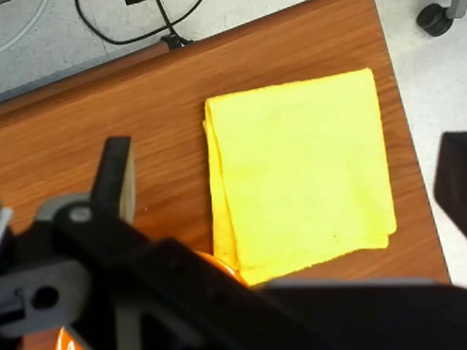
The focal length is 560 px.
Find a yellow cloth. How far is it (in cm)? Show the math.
Location: (300, 183)
Opposite edges: (279, 85), (312, 264)
Span in pixels = sqrt((312 - 279)^2 + (264 - 85)^2) = 182 px
Actual span ≈ 15.7 cm
Distance = focal length * actual span / span in pixels = 560 * 15.7 / 182 = 48.3 cm
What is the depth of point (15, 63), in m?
1.221
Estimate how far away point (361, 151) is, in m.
0.468
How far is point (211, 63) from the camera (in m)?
0.452
